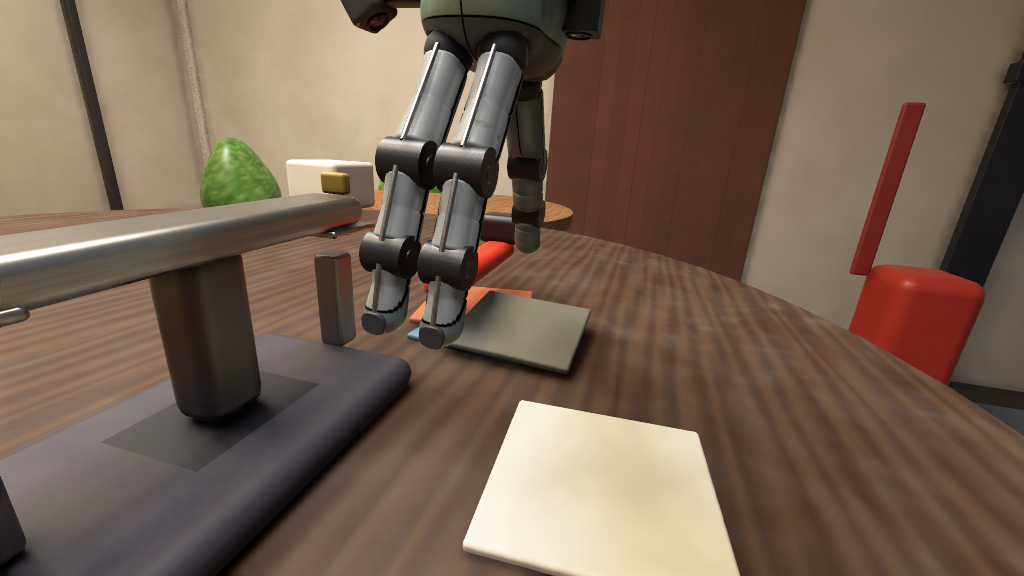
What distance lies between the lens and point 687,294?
1.485 ft

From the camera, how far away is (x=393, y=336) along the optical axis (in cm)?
31.2

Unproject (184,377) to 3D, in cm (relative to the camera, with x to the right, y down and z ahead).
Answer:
(-13.3, 3.6, 16.8)

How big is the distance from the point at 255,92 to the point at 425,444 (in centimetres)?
298.8

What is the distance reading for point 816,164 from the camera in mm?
1822

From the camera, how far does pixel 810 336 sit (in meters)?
0.36

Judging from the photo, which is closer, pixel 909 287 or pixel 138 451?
pixel 138 451

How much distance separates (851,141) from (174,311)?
2.34 metres

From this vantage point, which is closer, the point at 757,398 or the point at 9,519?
the point at 9,519

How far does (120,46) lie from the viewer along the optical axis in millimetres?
2248

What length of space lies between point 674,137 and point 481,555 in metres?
2.08

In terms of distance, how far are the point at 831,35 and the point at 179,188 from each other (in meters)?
3.58

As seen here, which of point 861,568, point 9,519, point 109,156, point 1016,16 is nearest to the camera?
point 9,519

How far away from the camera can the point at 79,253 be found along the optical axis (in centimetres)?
11.7

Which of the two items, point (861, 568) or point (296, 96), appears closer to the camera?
point (861, 568)

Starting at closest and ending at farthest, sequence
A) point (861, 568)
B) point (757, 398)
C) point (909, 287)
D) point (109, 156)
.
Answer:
point (861, 568)
point (757, 398)
point (909, 287)
point (109, 156)

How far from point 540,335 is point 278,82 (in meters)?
2.81

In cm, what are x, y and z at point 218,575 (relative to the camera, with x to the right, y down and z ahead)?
(-9.6, 9.4, 13.5)

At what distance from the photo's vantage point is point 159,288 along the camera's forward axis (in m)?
0.16

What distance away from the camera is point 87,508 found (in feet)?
0.44

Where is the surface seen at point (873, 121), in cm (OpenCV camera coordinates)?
(151.2, -69.6, 172.6)

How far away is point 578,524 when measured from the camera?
155 millimetres

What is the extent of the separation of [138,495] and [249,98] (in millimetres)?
3020
